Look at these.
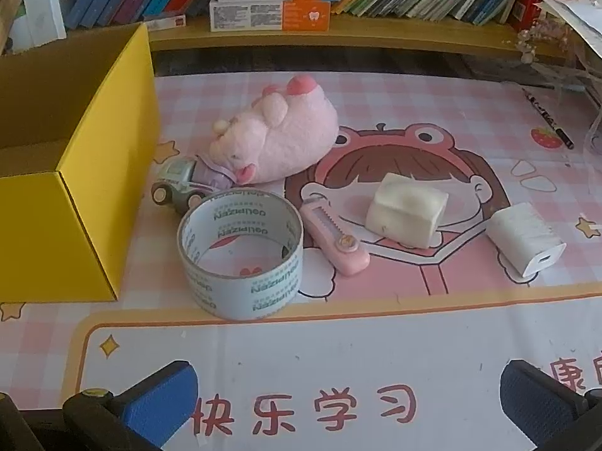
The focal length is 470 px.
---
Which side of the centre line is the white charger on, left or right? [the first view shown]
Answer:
right
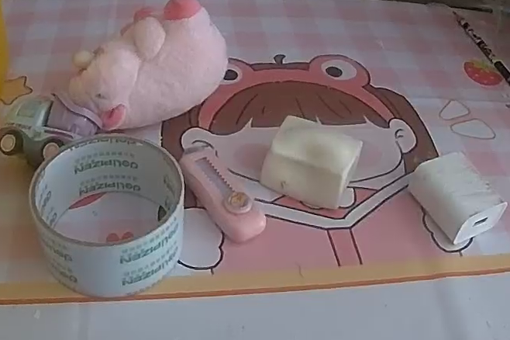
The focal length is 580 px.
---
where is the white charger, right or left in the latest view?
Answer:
right
